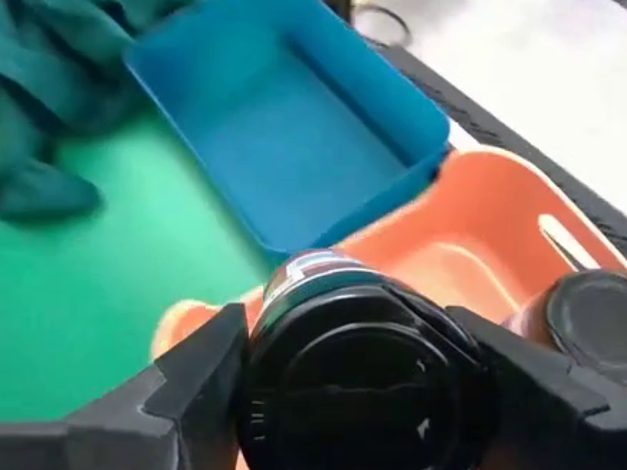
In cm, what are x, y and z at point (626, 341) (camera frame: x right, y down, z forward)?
(11.1, 3.8, 16.6)

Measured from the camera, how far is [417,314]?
0.278 feet

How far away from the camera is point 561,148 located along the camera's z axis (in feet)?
4.224

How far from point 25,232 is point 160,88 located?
145 millimetres

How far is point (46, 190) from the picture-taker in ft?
1.055

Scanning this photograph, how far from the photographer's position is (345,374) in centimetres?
8.2

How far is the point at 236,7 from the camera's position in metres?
0.335

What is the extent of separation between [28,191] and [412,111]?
0.263 m

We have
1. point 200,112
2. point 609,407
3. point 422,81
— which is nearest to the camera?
point 609,407

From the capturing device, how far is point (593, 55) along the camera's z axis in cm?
141.1

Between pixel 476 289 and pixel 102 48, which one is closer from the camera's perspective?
pixel 476 289

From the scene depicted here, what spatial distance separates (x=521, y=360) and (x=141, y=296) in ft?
0.905

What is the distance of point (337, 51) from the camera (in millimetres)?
317

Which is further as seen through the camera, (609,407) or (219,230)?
(219,230)

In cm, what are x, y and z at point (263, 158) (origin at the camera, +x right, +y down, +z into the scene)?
(-3.6, -5.5, 34.0)

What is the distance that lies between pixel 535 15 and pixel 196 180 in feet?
5.069

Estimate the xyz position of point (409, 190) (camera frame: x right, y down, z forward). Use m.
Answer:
(0.053, -0.025, 0.262)

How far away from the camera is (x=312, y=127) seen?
1.133 ft

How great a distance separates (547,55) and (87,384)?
5.112 feet

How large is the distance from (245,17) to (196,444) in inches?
13.39

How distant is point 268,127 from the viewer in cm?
35.1

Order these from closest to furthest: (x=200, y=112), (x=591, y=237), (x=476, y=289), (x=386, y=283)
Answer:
1. (x=386, y=283)
2. (x=591, y=237)
3. (x=476, y=289)
4. (x=200, y=112)

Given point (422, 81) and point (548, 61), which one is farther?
point (548, 61)
